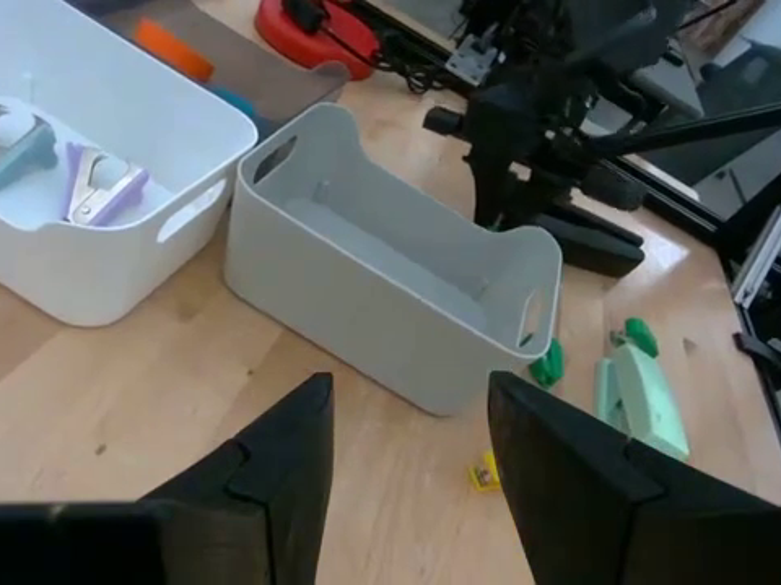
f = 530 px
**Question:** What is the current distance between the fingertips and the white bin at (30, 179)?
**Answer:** 12.0 inches

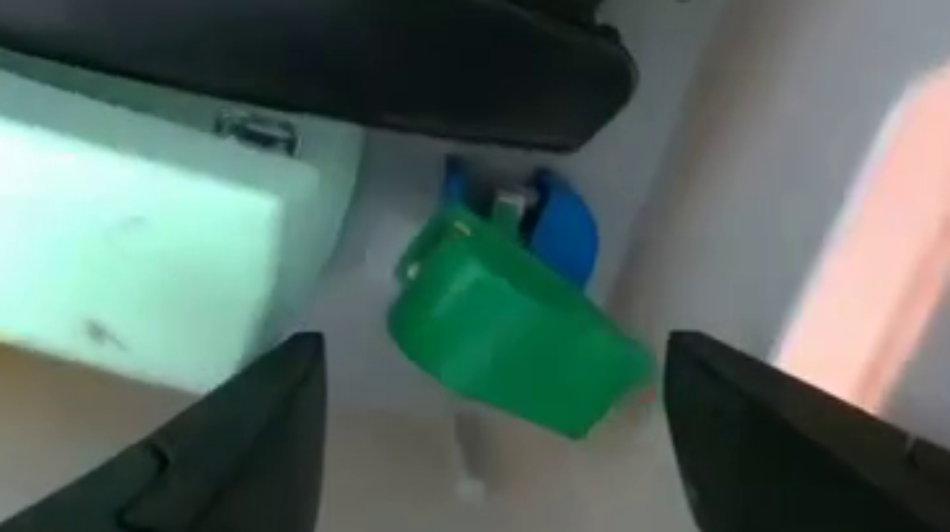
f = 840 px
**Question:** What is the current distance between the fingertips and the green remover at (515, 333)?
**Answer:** 0.9 inches

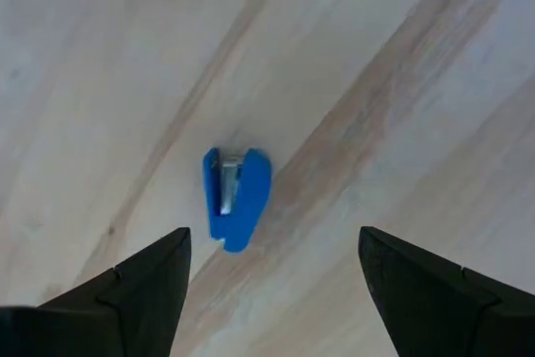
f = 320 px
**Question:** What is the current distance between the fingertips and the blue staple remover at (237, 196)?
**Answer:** 1.2 inches

